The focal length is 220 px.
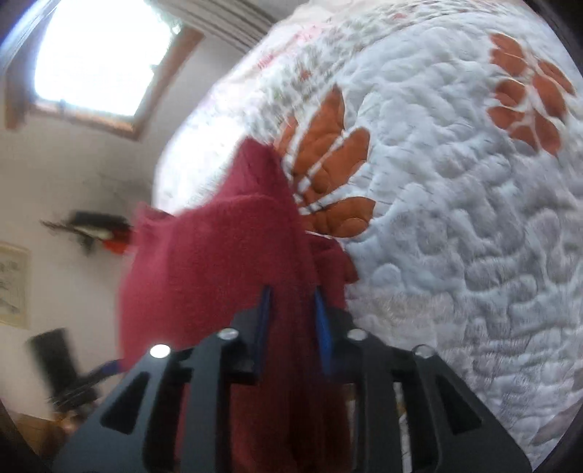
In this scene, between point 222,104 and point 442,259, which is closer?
point 442,259

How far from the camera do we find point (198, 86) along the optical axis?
135.5cm

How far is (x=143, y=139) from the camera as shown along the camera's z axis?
1683mm

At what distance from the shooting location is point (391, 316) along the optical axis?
0.10 metres

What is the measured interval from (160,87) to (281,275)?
200.5 cm

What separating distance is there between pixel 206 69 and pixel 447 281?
1.88 meters

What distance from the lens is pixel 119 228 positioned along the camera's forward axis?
1.89 m

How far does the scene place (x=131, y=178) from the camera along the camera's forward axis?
2100 mm

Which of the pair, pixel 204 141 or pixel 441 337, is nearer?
pixel 441 337

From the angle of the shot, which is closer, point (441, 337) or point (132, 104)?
point (441, 337)

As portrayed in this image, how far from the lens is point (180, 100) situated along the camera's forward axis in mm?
1432

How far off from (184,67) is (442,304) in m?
1.93

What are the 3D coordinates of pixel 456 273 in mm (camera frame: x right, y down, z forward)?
(76, 16, 83)

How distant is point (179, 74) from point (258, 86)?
1462mm

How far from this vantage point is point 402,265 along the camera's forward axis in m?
0.10

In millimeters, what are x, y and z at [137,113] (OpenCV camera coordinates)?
(-1399, -1128, 1403)

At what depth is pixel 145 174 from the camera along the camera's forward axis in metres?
2.11

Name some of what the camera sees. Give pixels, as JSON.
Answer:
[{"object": "red garment", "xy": [219, 262]}, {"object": "quilt", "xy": [456, 218]}]
